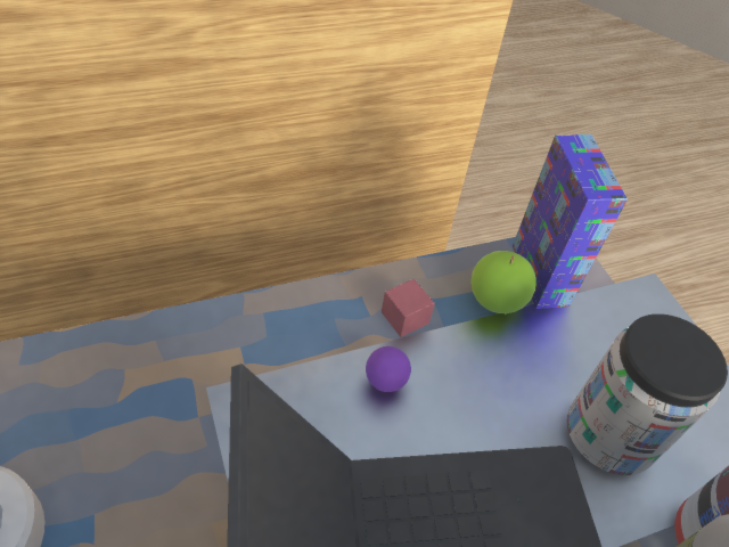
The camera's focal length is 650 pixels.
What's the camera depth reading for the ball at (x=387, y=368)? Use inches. About 23.3 in.
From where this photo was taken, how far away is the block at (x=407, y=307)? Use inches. 25.3 in from the camera.
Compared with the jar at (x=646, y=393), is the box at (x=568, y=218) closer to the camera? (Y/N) N.
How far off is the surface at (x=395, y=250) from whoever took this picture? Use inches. 45.7 in, roughly.
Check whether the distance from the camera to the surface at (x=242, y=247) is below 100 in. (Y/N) Y.
